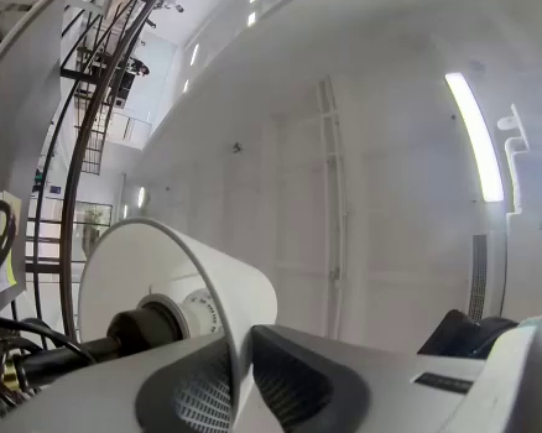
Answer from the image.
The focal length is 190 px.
Query: what depth is the spot at pixel (290, 217) at
(in feet) A rough figure will do.
Result: The camera is 10 feet from the spot at pixel (290, 217).
Query: Find the shade and give the pixel.
Result: (168, 264)
